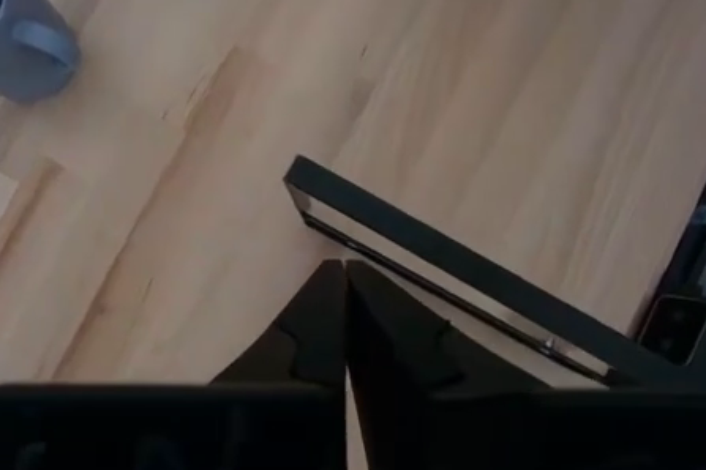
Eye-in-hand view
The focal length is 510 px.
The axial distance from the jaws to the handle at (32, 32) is 21.7 centimetres.
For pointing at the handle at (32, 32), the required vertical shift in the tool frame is up.
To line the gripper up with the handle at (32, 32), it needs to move 16.7 centimetres to the left.
